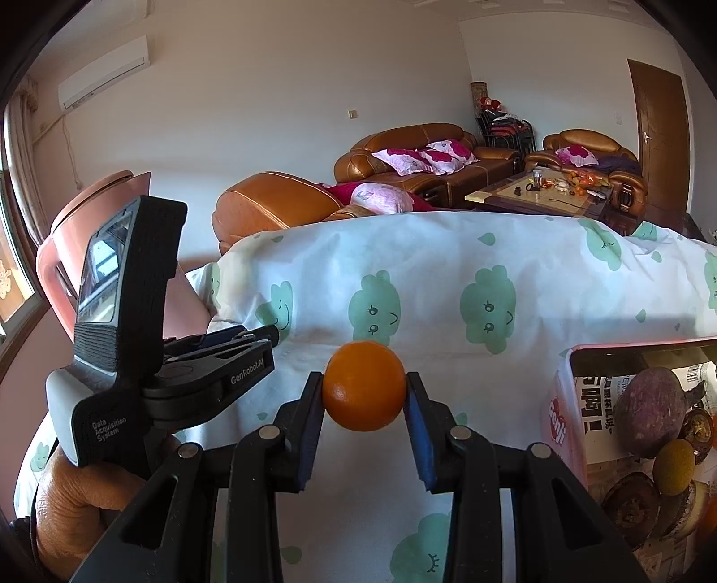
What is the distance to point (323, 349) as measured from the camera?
22.5cm

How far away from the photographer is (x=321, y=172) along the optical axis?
7.638 ft

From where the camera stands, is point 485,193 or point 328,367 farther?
point 485,193

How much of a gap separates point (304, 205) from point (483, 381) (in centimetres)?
103.6

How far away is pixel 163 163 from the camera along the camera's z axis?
57.36 inches

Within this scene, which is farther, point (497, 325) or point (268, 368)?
point (497, 325)

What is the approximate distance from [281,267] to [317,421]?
0.19m

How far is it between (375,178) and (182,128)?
1.65m

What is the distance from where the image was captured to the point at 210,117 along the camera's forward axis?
152.8 cm

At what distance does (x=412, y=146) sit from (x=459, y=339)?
9.199ft

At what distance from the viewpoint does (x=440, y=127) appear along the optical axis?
2662mm

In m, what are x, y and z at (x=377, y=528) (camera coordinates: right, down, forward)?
(0.008, 0.110, 0.106)

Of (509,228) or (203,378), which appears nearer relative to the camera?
(203,378)

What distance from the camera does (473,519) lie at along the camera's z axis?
4.3 centimetres

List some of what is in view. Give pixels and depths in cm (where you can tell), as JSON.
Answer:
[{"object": "purple fruit", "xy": [650, 411]}, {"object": "pink-rimmed box", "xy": [569, 404], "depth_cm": 9.3}, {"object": "coffee table", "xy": [539, 197], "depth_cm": 125.4}]

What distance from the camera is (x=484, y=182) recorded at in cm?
224.4

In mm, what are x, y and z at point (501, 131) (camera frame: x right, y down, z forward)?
(1898, -2419, 2819)

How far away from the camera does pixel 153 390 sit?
7.8cm
